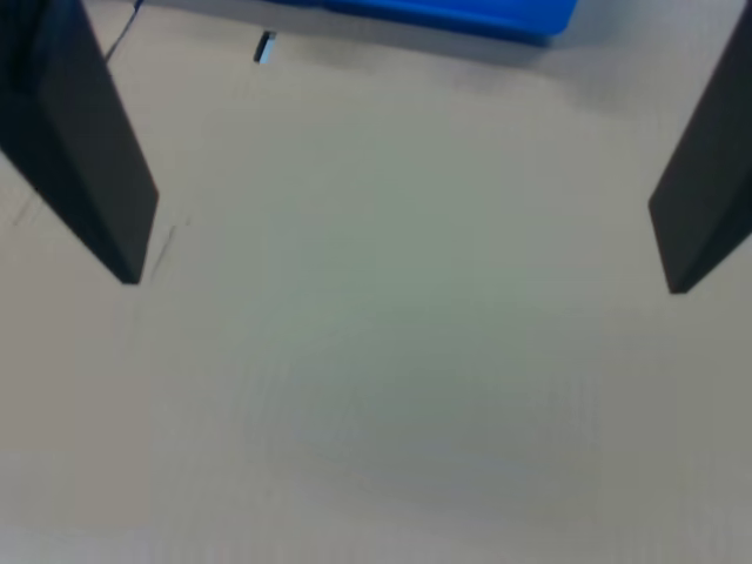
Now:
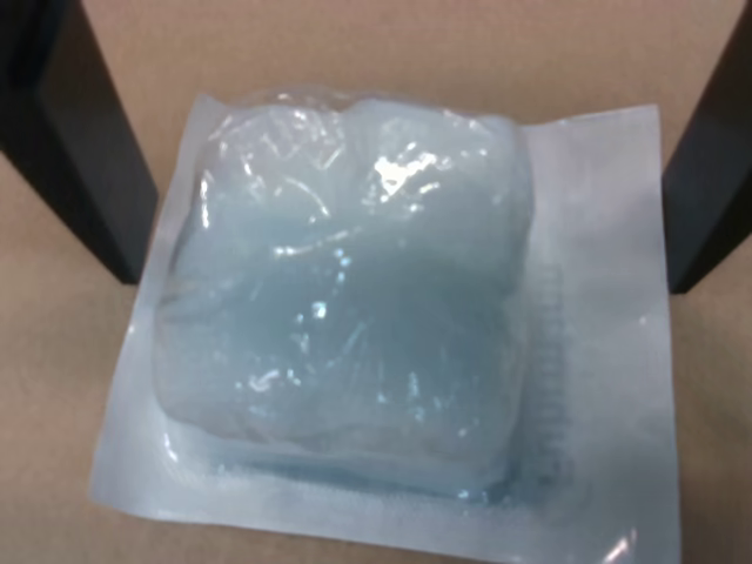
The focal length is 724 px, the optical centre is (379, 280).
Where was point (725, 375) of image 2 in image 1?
out of view
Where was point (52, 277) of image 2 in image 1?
out of view
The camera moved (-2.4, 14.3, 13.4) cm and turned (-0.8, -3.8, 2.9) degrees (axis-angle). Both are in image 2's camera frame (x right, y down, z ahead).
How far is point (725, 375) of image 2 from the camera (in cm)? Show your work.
Match in image 1: out of view, so can't triangulate
Depth by eye ≈ 12.3 cm
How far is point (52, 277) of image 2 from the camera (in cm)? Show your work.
Match in image 1: out of view, so can't triangulate
Depth by eye ≈ 13.4 cm
